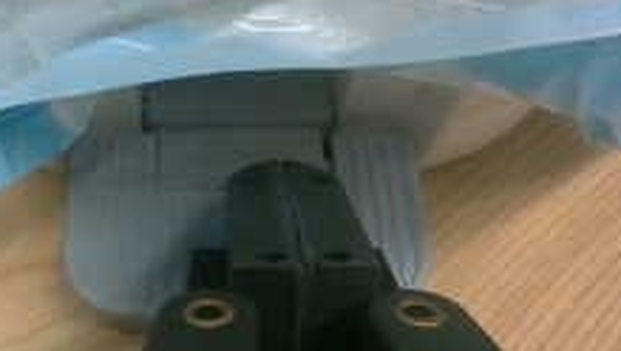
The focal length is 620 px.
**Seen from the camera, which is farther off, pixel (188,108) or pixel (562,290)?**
pixel (562,290)

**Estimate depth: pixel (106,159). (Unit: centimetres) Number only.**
10.9

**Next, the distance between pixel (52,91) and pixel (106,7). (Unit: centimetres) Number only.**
1.5

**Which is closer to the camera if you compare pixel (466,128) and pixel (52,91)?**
pixel (52,91)

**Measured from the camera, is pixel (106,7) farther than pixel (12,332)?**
no

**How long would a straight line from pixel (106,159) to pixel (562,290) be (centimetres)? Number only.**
9.4

